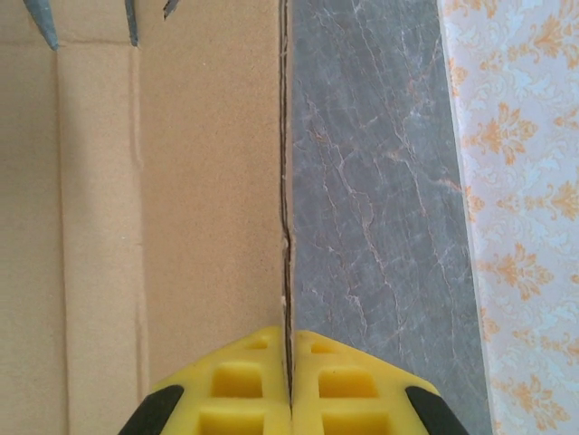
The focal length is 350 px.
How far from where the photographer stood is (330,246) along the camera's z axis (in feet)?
1.006

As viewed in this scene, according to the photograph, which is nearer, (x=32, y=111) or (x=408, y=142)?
(x=32, y=111)

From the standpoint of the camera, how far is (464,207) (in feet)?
1.235

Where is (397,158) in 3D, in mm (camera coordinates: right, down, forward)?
(100, -54, 338)

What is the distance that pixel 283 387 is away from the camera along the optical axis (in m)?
0.063

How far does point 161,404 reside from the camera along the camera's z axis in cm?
5.8

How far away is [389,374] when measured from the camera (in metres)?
0.068

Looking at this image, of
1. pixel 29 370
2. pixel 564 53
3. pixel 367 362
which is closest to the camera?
pixel 367 362

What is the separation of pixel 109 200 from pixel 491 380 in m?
0.441

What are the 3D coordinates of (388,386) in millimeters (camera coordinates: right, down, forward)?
(17, 31, 64)

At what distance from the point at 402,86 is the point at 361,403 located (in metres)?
0.334

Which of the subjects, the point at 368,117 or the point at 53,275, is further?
the point at 368,117

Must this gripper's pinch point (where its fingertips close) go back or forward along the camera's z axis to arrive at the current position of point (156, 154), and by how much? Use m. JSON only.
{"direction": "forward", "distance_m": 0.123}

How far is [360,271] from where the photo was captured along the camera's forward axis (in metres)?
0.320

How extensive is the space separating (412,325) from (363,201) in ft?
0.443

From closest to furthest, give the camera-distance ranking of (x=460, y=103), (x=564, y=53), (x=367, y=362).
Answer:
1. (x=367, y=362)
2. (x=564, y=53)
3. (x=460, y=103)

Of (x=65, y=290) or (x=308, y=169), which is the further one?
(x=308, y=169)

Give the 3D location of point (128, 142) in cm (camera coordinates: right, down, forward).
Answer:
(-10.7, -4.6, 22.8)

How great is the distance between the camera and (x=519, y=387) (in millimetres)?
388

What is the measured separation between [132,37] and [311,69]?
0.457 ft

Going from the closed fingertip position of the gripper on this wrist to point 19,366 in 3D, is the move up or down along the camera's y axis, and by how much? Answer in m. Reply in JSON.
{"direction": "down", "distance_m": 0.056}

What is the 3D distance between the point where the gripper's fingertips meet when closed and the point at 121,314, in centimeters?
17.5

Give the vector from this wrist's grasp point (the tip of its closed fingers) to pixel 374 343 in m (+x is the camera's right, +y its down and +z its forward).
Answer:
(0.075, 0.084, 0.233)

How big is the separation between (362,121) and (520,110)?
155mm

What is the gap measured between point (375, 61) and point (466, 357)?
0.320m

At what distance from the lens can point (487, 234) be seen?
0.389m

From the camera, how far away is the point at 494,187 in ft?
1.218
